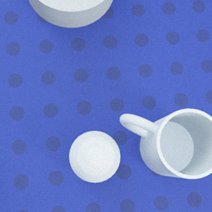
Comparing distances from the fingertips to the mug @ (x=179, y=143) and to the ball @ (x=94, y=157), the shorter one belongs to the ball.
